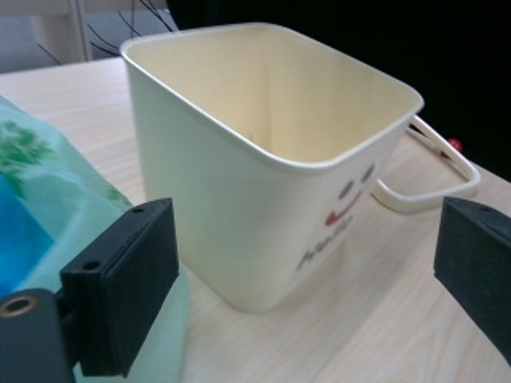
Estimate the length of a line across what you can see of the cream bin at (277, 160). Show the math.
Actual size ≈ 18.8 cm
Opposite edges: (159, 197), (380, 72)
Size in pixels = √((380 − 159)² + (197 − 72)²) = 254 px
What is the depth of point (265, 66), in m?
0.312
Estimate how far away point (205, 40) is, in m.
0.257
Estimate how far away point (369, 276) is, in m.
0.300
